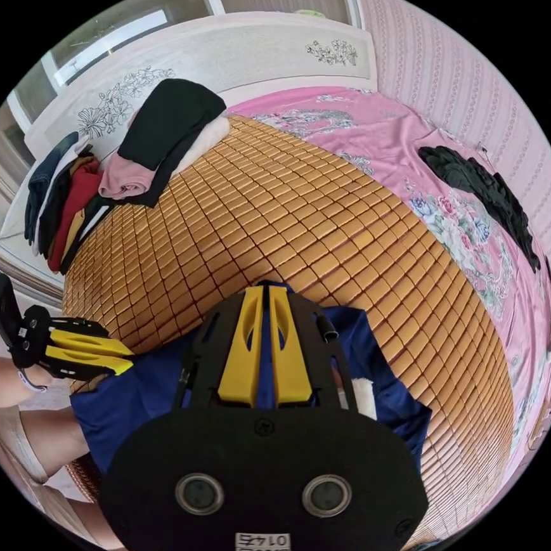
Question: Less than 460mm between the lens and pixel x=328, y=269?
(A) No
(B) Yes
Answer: (B) Yes

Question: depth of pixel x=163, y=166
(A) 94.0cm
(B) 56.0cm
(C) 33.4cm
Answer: (C) 33.4cm

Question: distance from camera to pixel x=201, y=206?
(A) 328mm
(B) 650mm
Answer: (A) 328mm

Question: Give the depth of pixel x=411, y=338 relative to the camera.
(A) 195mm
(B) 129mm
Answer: (A) 195mm

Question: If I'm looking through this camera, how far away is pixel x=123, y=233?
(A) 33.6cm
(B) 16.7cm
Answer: (A) 33.6cm

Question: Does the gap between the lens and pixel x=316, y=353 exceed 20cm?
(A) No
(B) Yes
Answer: (A) No

